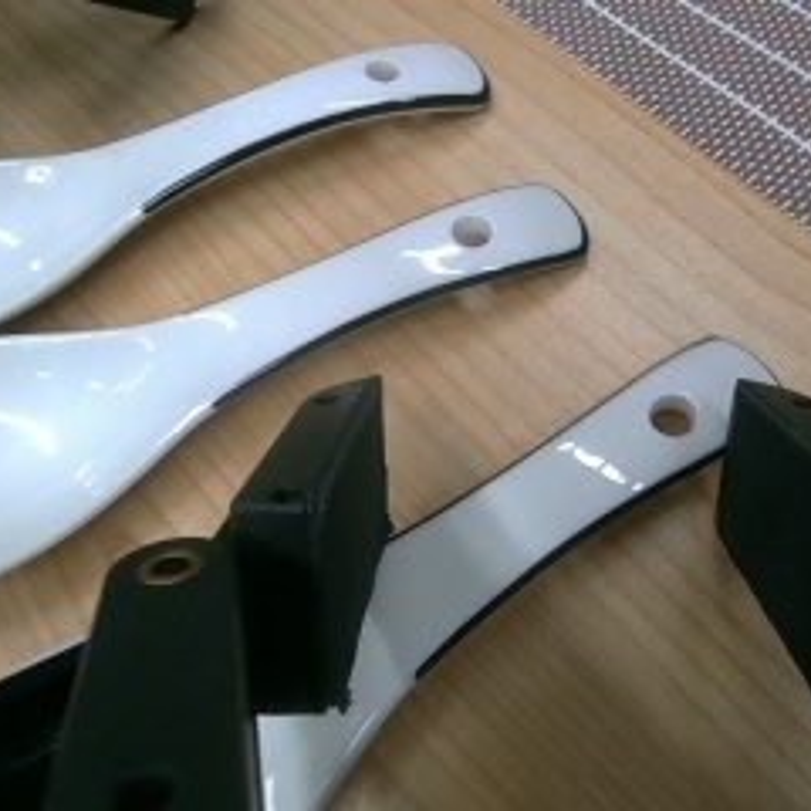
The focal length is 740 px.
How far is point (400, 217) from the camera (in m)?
0.14
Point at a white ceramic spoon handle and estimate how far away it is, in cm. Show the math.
Location: (410, 76)
Edge pixels: (130, 171), (474, 62)
Size in the image = √((474 - 130)² + (171 - 62)²) = 361 px
True size ≈ 6.8 cm
Depth = focal length · true size / size in the image = 740 · 6.8 / 361 = 13.9 cm
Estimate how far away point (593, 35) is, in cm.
14.9
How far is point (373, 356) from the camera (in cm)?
12.6
